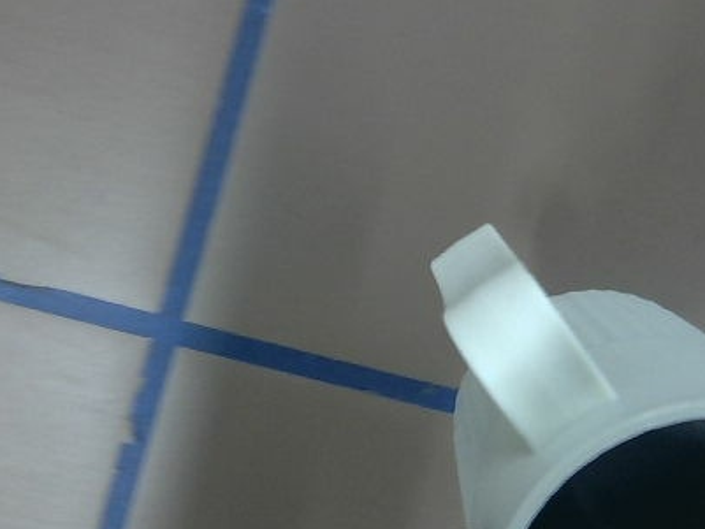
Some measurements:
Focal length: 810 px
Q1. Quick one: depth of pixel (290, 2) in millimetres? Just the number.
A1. 293

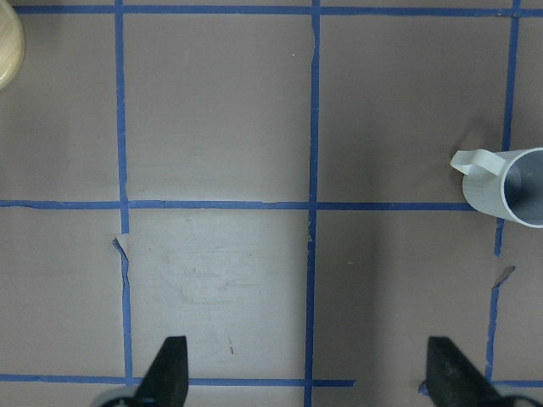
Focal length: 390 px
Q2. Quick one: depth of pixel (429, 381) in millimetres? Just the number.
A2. 143

